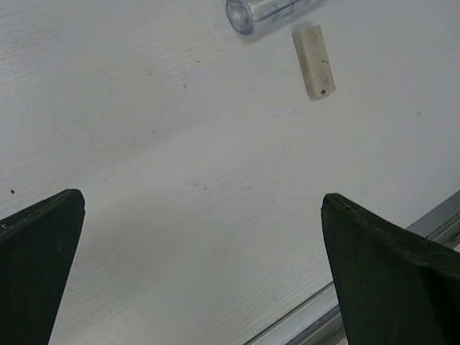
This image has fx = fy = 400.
The whitish eraser at <310, 41> is roughly 0.02 meters across.
Measured end to end, the whitish eraser at <310, 41> is approximately 0.05 meters.
The range from the camera to the whitish eraser at <310, 41> is 0.30 meters.
